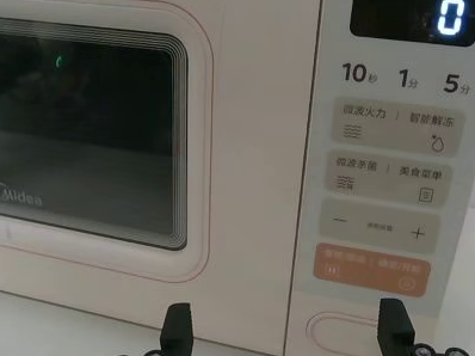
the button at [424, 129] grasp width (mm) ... 21
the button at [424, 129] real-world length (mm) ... 58
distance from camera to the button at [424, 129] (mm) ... 216
